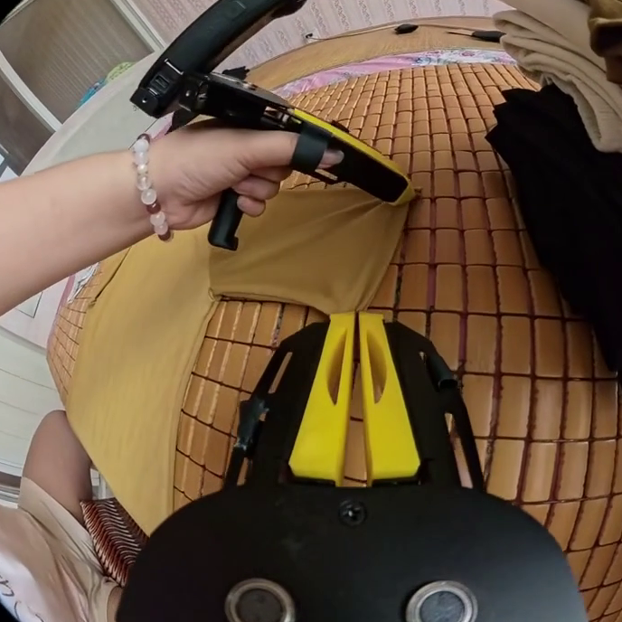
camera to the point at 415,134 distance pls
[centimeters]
The point at 415,134 lies at roughly 24.0 centimeters from the camera.
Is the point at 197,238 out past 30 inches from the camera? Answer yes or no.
No.
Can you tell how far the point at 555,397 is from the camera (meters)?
From the viewpoint of this photo, the point at 555,397 is 0.097 meters away.
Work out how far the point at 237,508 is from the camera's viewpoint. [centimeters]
In camera coordinates, the point at 237,508 has a depth of 4.6 centimeters.
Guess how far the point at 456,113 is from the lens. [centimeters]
The depth of the point at 456,113 is 22.8 centimeters.
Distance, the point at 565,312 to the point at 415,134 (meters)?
As the crow flies, the point at 565,312 to the point at 415,134 is 0.253 meters.
